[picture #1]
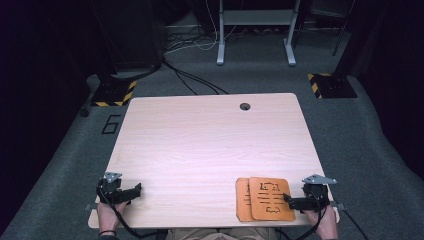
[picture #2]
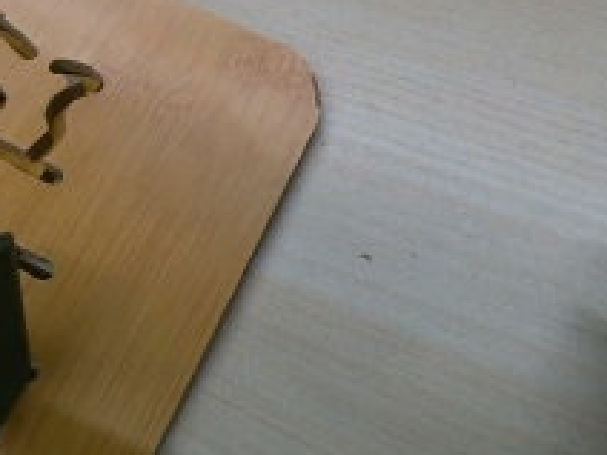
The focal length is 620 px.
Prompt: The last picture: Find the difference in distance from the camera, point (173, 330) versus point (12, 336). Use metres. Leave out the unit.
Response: 0.025

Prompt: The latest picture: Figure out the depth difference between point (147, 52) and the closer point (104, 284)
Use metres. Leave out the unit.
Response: 0.027

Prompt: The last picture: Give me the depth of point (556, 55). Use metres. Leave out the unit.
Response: 0.126

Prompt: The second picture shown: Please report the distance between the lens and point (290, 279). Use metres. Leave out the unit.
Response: 0.109

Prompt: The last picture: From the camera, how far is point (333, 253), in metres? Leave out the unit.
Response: 0.110

